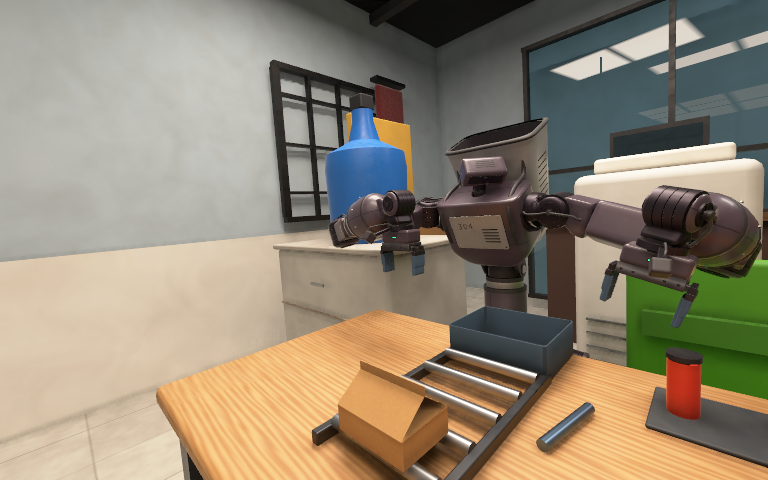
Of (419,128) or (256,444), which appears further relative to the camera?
(419,128)

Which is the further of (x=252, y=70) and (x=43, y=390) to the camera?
(x=252, y=70)

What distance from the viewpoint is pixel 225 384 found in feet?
2.358

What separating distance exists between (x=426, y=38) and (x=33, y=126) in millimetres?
4106

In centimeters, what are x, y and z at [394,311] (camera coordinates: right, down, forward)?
(4.5, 30.6, 140.0)

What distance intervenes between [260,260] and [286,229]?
374 mm

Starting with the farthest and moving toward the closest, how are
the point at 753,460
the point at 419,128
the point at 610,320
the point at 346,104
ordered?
1. the point at 419,128
2. the point at 346,104
3. the point at 610,320
4. the point at 753,460

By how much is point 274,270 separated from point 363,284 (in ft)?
5.583

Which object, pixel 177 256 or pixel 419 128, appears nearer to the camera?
pixel 177 256

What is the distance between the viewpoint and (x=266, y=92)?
9.436 feet

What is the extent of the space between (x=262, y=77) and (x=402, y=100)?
1.648m

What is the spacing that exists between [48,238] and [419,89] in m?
4.008

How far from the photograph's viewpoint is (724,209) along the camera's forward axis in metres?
0.533

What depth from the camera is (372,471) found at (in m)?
0.450

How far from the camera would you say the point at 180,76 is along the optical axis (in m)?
2.409

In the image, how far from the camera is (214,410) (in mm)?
622

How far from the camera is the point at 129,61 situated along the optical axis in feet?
7.209

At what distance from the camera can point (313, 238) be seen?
3219 mm

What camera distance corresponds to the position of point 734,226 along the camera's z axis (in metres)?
0.525

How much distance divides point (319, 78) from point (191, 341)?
8.358ft

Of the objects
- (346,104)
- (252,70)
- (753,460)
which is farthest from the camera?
(346,104)

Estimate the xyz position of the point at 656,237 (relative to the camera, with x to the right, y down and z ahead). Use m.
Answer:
(0.448, -0.004, 0.538)

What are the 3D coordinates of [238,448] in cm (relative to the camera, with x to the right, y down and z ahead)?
(-22.8, 32.7, 51.3)
